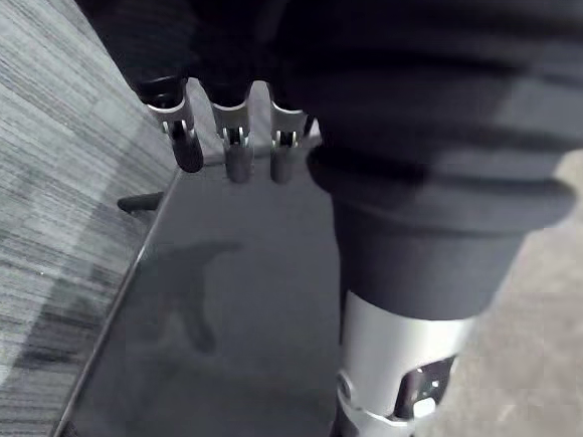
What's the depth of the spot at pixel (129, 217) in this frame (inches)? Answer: 26.4 in.
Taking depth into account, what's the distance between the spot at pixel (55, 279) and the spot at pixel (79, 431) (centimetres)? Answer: 35.3 cm.
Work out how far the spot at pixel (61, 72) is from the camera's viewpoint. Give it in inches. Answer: 22.0 in.
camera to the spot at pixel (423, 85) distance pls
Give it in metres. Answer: 0.047 m.
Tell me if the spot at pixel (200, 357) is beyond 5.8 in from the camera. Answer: Yes.
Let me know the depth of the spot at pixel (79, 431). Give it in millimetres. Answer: 325 mm.
